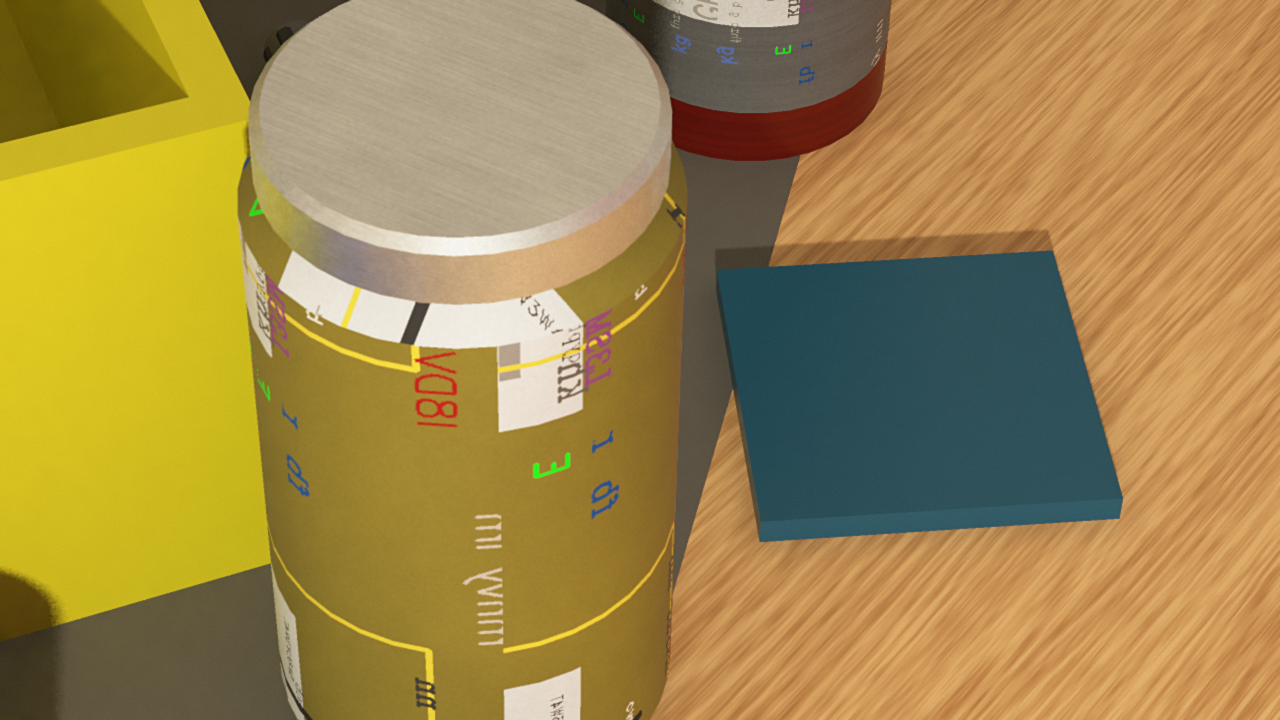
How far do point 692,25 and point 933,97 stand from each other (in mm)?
75

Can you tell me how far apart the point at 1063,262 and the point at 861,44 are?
70 millimetres

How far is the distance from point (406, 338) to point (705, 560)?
157 mm

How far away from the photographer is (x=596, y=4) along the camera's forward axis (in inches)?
31.60

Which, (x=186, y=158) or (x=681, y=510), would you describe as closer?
(x=186, y=158)

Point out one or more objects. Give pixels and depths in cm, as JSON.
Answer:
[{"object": "jar", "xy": [467, 360], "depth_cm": 53.3}]

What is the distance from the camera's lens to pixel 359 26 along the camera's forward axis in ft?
1.83

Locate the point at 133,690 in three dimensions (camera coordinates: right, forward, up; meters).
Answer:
(-0.102, 0.644, -0.066)

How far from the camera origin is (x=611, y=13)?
0.76 meters

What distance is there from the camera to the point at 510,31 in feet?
1.83

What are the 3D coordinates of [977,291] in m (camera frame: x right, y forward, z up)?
(0.076, 0.722, 0.015)

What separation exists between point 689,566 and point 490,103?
0.516ft

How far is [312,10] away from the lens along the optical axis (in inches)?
31.46

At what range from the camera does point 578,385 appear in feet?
1.79

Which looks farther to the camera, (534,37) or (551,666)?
(551,666)

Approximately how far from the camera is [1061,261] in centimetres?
73.9

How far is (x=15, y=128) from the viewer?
2.496 feet

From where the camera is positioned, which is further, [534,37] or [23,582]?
[23,582]
